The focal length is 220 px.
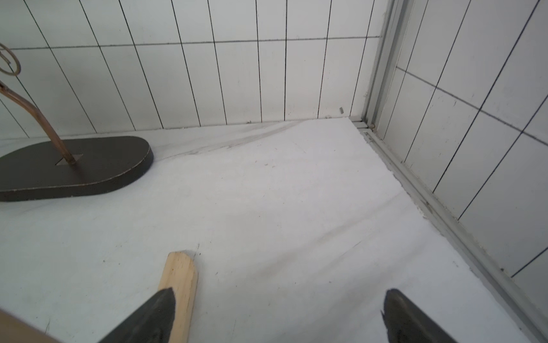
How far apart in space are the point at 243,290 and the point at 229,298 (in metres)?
0.014

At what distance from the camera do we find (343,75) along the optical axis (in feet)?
1.406

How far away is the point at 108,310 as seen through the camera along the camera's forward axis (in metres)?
0.187

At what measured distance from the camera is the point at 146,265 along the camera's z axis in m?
0.218

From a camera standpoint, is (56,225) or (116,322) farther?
(56,225)

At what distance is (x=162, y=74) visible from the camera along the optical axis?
41.4cm

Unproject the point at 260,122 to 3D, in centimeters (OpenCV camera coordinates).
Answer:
(-3.0, -9.9, 47.0)

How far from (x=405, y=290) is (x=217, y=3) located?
0.446 m

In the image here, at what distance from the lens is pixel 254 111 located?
1.491 ft

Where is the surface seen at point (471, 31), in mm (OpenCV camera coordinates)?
(241, -158, 261)

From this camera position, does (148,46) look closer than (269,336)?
No

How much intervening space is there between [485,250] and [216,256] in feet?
1.050

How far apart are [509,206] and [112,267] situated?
42.3cm

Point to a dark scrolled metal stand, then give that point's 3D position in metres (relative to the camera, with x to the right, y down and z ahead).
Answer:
(65, 171), at (-0.287, 0.000, 0.304)

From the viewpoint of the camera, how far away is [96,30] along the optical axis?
0.371m

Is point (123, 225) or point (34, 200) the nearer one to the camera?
point (123, 225)

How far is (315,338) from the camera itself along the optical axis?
166 millimetres

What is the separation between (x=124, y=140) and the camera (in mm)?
367
